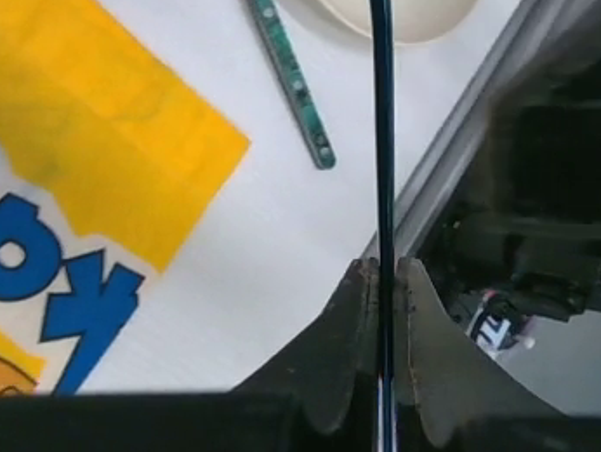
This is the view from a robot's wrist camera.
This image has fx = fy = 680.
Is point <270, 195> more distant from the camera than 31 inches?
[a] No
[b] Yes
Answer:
[a] No
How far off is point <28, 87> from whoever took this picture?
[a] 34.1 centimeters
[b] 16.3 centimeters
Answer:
[a] 34.1 centimeters
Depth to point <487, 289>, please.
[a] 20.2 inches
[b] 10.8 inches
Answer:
[a] 20.2 inches
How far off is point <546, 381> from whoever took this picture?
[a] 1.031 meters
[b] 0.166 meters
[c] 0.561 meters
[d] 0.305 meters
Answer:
[c] 0.561 meters
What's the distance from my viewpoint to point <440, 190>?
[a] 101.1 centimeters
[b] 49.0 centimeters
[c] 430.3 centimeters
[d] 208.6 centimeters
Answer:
[b] 49.0 centimeters
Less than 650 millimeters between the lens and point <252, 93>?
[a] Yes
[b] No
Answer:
[a] Yes
